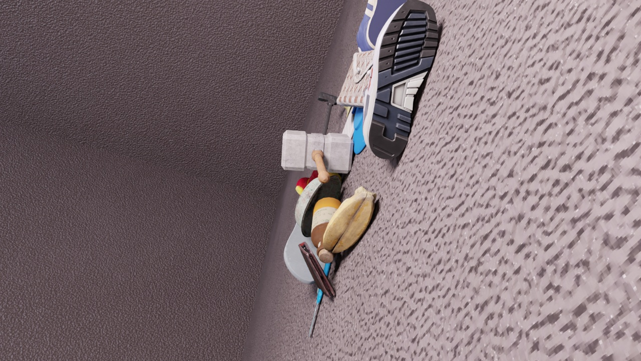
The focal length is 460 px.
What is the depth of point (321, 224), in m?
0.915
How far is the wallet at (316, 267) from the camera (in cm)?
91.6
